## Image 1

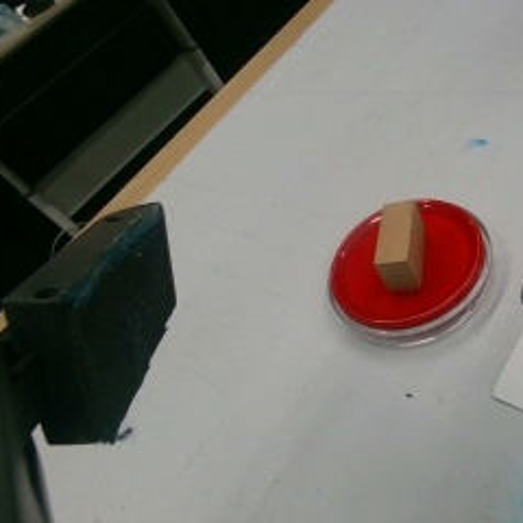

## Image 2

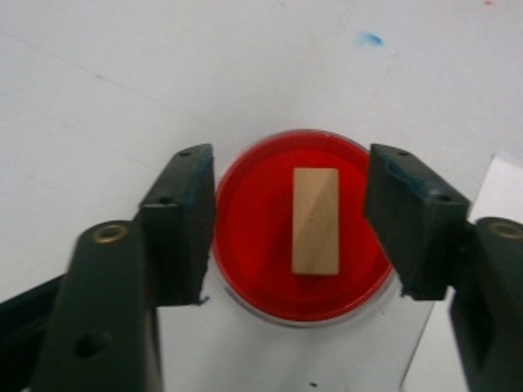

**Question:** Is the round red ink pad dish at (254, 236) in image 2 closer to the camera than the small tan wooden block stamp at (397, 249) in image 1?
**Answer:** yes

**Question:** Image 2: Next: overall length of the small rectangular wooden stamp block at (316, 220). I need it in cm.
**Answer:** 3.5 cm

